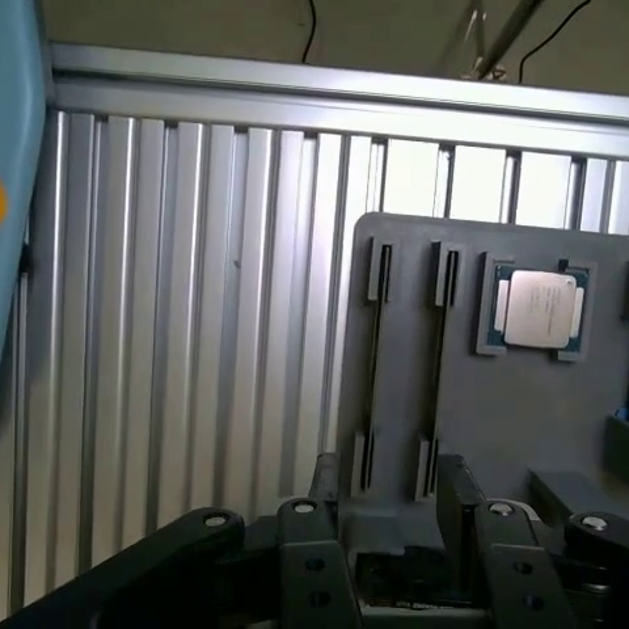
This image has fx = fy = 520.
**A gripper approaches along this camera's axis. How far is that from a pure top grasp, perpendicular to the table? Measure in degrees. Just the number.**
4

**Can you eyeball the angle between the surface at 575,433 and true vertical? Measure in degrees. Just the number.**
90

